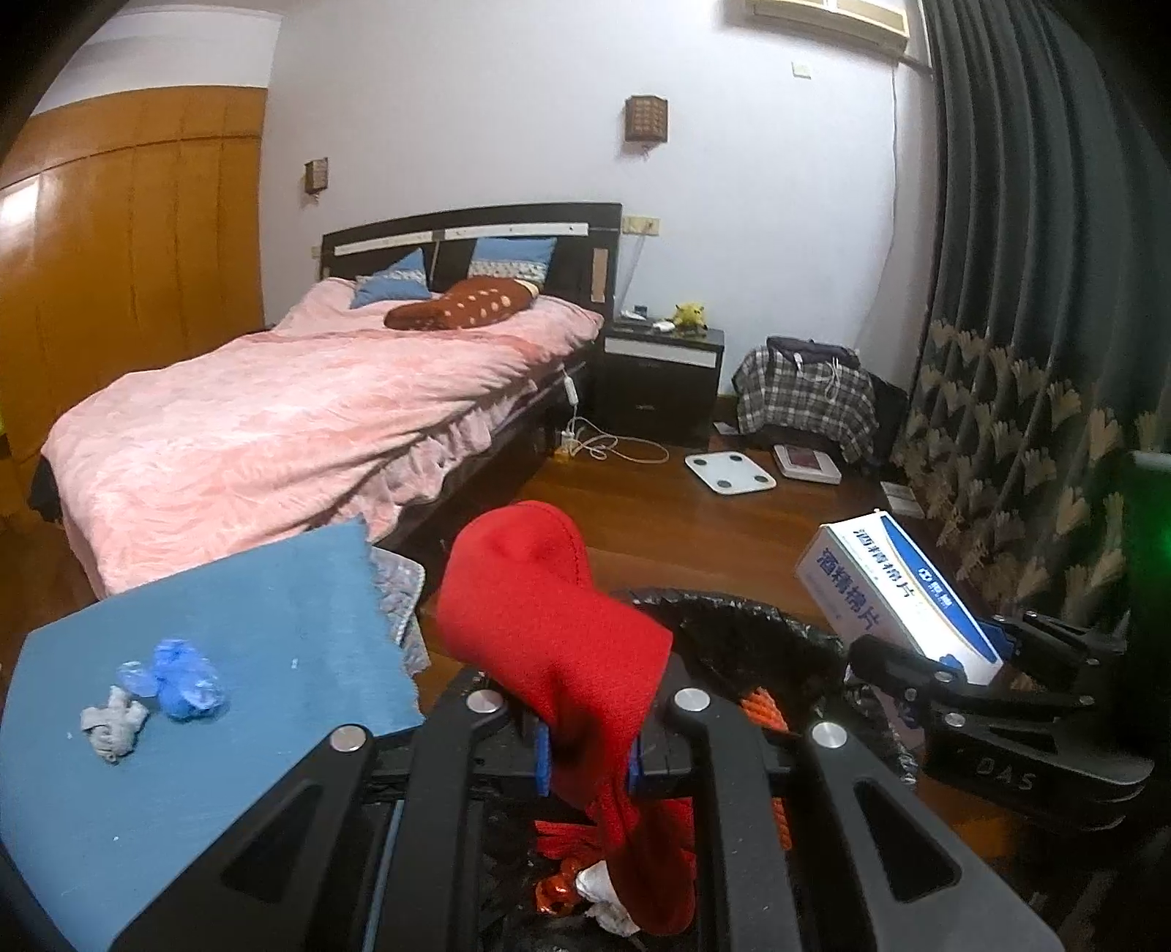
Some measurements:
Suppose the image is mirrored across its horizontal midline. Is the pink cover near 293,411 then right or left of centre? left
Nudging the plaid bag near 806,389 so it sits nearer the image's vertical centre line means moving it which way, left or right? left
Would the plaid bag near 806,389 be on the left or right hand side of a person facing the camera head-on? left
